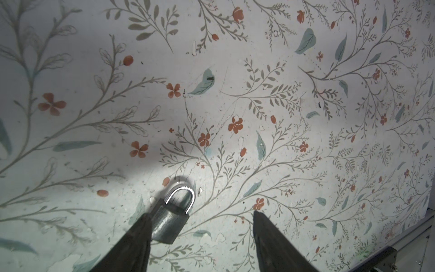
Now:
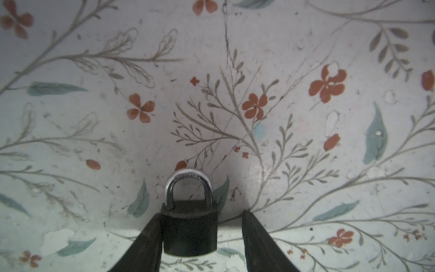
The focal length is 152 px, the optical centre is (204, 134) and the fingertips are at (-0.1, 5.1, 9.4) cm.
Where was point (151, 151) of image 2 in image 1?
[146, 175]
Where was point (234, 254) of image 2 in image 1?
[204, 233]
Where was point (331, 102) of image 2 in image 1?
[239, 133]
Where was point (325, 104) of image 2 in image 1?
[236, 134]
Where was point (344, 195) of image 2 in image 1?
[254, 178]
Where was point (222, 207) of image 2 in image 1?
[193, 202]
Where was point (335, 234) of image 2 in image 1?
[255, 202]
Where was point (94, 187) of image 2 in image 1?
[102, 210]
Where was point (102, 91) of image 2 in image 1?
[113, 142]
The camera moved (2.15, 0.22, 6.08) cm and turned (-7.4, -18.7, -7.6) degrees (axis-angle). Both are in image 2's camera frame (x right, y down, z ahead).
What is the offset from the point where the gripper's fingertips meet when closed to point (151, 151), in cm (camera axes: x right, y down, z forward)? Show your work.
Match in image 1: (146, 175)
Lens distortion: small
Without the rotation = (146, 175) rotated by (7.4, 18.7, 7.6) degrees = (196, 148)
Parallax in x = 196 - 151 = 45 px
Pixels from centre = 196 - 204 = -8 px
Depth = (focal length × move right - pixels from centre × move ahead) / parallax = (152 × 2.15 - (-8) × 6.08) / 45 = (326.8 - (-48.64)) / 45 = 375.44 / 45 = 8.3 cm
Right of the camera = (x - centre x) × depth / focal length = (151 - 204) × 8.3 / 152 = -2.9 cm
Down from the camera = (y - centre y) × depth / focal length = (151 - 134) × 8.3 / 152 = 0.9 cm
Offset = (right, down, depth) - fingertips = (-2.9, 0.9, 8.3) - (-0.1, 5.1, 9.4) = (-2.8, -4.2, -1.1) cm
Would closing now pinch that exact spot? no
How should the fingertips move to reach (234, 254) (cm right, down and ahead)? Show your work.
Match in image 1: (204, 233)
Lens distortion: small
Without the rotation = (204, 233) rotated by (7.4, 18.7, 7.6) degrees = (242, 213)
Parallax in y = 213 - 254 = -41 px
Pixels from centre = 213 - 134 = 79 px
Depth = (focal length × move down - pixels from centre × move ahead) / parallax = (152 × 0.22 - 79 × 6.08) / (-41) = (33.44 - 480.32) / (-41) = -446.88 / (-41) = 10.9 cm
Right of the camera ≈ 2.2 cm
Down from the camera ≈ 8.1 cm
Offset = (right, down, depth) - fingertips = (2.2, 8.1, 10.9) - (-0.1, 5.1, 9.4) = (2.3, 3.0, 1.5) cm
Would closing now pinch that exact spot? no
